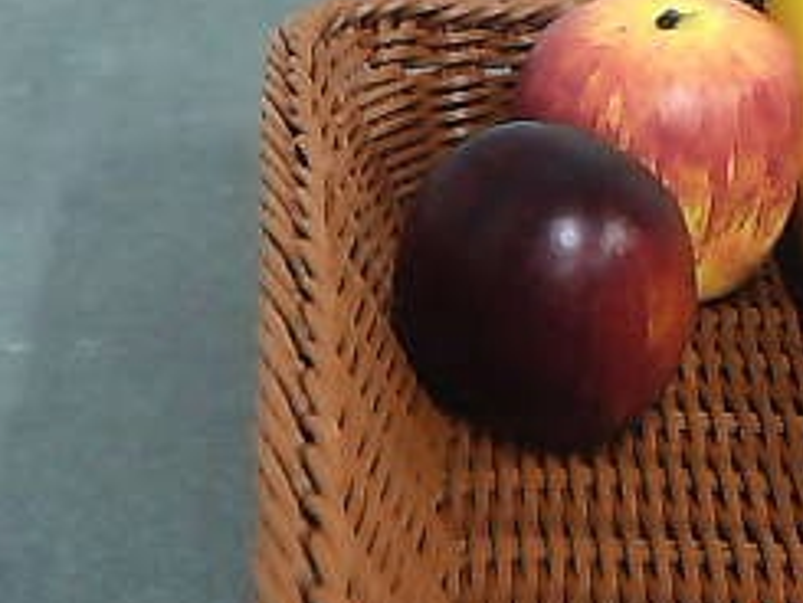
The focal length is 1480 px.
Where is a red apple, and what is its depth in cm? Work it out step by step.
Location: (676, 73)
Endpoints: (583, 3), (789, 213)
Size in the image = sqrt((789 - 583)^2 + (213 - 3)^2) = 294 px
Real size: about 6.9 cm
Distance = focal length * real size / size in the image = 1480 * 6.9 / 294 = 34.7 cm
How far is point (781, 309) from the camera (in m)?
0.363
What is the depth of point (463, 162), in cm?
31.3
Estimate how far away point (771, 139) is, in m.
0.336
